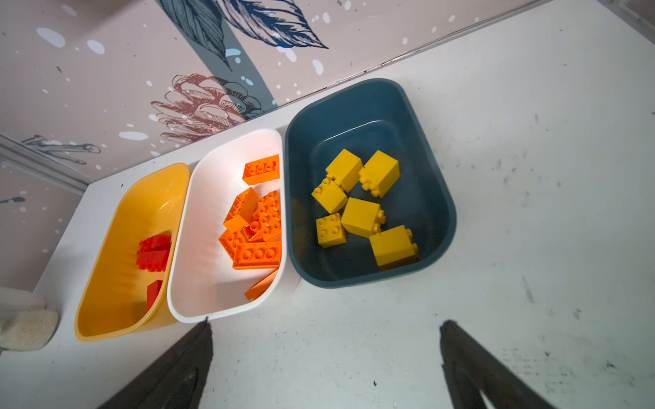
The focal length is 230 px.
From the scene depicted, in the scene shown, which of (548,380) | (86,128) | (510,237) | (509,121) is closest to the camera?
(548,380)

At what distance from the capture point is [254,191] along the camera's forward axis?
0.363 meters

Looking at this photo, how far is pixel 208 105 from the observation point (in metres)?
0.506

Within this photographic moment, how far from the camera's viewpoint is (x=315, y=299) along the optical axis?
0.276 meters

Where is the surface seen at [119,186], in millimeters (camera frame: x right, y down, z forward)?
(-515, -34, 570)

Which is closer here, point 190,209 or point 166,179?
point 190,209

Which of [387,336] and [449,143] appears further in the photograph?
[449,143]

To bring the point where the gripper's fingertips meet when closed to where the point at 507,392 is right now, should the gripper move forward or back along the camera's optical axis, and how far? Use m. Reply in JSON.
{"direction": "back", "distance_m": 0.034}

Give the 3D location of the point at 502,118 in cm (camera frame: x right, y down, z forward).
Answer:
(22.2, -9.8, 29.0)

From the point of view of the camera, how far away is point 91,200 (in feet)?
1.946

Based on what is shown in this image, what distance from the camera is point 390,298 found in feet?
0.814

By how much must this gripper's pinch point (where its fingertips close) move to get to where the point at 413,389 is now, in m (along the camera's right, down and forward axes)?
(0.080, 0.110, 0.115)

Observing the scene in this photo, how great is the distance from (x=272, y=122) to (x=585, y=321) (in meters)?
0.482

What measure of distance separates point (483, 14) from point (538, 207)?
341 millimetres

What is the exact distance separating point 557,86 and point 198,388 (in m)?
0.433

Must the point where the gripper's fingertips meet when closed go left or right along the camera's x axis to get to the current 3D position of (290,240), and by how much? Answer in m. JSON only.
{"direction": "left", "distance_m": 0.037}

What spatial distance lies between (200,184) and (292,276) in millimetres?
220

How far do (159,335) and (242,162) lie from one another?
0.271 meters

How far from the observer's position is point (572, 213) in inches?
8.74

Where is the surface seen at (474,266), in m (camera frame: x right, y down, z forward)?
(0.149, 0.062, 0.233)

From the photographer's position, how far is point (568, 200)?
228 millimetres

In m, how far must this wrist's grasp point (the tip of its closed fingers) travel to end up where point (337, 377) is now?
0.183

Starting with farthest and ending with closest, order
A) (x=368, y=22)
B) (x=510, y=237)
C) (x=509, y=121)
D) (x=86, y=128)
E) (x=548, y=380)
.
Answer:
(x=86, y=128), (x=368, y=22), (x=509, y=121), (x=510, y=237), (x=548, y=380)

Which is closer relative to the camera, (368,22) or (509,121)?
(509,121)

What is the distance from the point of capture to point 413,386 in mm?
209

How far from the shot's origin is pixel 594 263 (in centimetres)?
20.1
